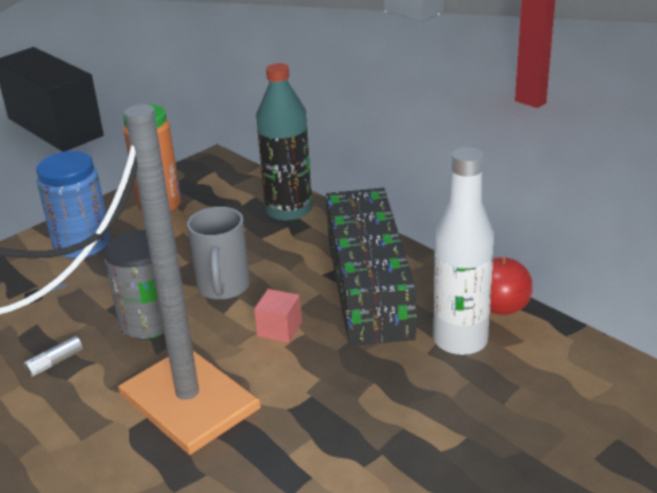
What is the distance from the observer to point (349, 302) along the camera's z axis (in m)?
1.000

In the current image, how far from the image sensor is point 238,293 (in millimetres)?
1123

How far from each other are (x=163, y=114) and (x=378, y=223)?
0.340 meters

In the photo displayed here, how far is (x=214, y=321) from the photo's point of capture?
108.2 cm

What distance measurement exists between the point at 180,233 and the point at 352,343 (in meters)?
0.341

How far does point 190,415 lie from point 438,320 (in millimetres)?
287

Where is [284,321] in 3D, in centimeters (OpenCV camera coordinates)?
(-5.0, 8.4, 102.8)

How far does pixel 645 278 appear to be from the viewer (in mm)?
2454

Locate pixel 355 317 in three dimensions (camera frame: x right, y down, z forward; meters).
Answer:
(0.029, 0.078, 1.012)

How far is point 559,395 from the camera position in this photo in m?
0.956

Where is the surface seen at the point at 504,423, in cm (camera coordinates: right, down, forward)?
(17.4, 17.6, 92.6)

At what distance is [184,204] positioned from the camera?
1312 millimetres

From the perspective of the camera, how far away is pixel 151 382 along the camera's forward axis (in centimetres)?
97.4

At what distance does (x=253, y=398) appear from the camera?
94.8 cm

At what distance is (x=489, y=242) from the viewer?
0.947 m
